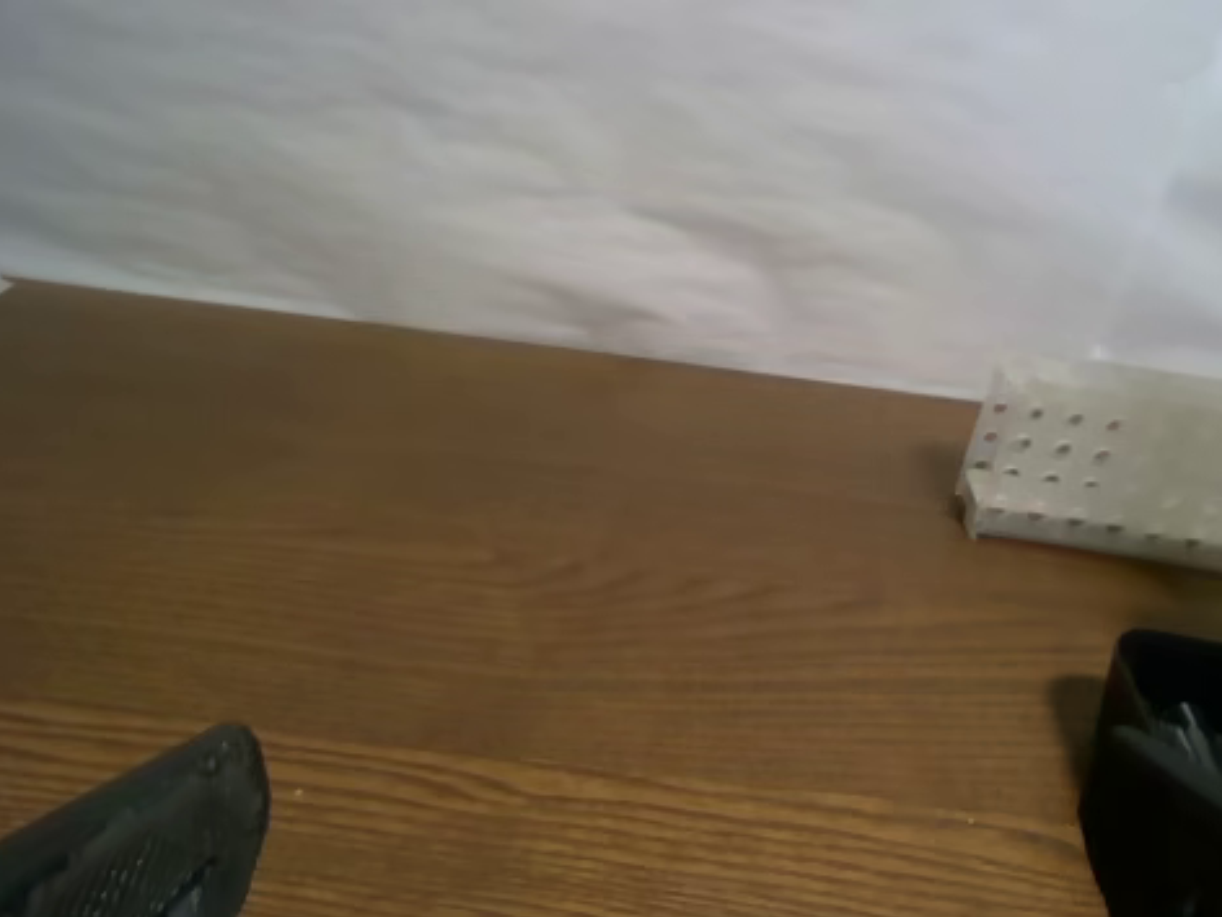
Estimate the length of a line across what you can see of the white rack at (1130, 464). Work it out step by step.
Real size ≈ 10.4 cm
Opposite edges: (1134, 554), (1162, 370)
Size in the image = sqrt((1162 - 1134)^2 + (554 - 370)^2) = 186 px
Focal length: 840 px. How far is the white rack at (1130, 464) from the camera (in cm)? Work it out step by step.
Distance = focal length * real size / size in the image = 840 * 10.4 / 186 = 47.0 cm
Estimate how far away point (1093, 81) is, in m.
0.54
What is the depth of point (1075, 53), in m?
0.53
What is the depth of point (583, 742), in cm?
32.3
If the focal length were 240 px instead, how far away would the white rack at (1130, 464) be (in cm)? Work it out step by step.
Distance = focal length * real size / size in the image = 240 * 10.4 / 186 = 13.4 cm
